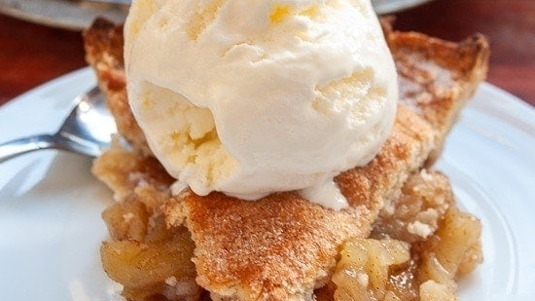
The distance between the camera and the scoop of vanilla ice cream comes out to 31.5 cm.
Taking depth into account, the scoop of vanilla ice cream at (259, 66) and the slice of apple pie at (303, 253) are 4.4 cm apart.
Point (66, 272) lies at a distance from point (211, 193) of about 4.1 cm.
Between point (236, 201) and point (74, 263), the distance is 4.5 cm.
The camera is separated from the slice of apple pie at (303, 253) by 31.1 cm.
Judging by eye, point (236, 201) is 32.5 cm from the camera.
